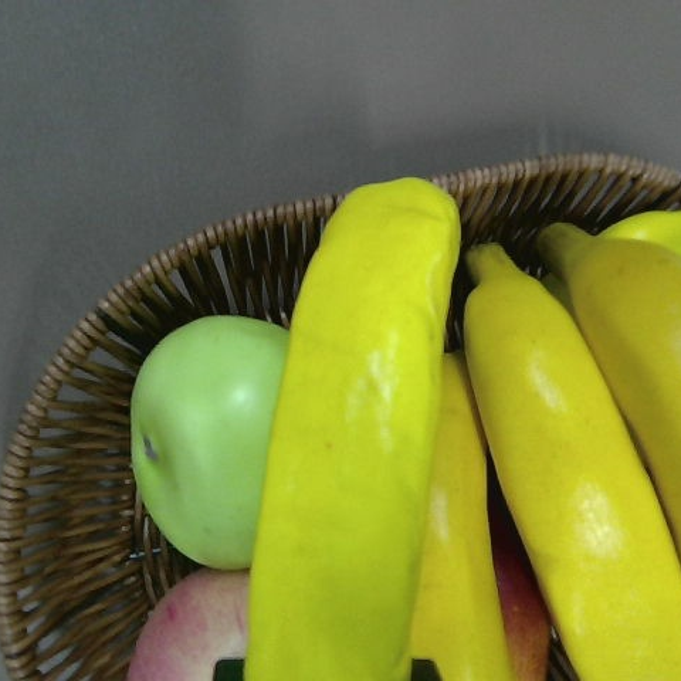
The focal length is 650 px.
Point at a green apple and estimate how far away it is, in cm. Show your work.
Location: (205, 393)
Edge pixels: (179, 550), (219, 315)
Size in pixels = sqrt((219 - 179)^2 + (550 - 315)^2) = 238 px
Real size: about 7.3 cm
Distance = focal length * real size / size in pixels = 650 * 7.3 / 238 = 19.9 cm
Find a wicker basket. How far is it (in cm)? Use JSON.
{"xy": [82, 561], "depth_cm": 22.8}
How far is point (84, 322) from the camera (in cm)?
20.3
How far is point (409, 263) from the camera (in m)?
0.139
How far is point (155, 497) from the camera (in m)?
0.202
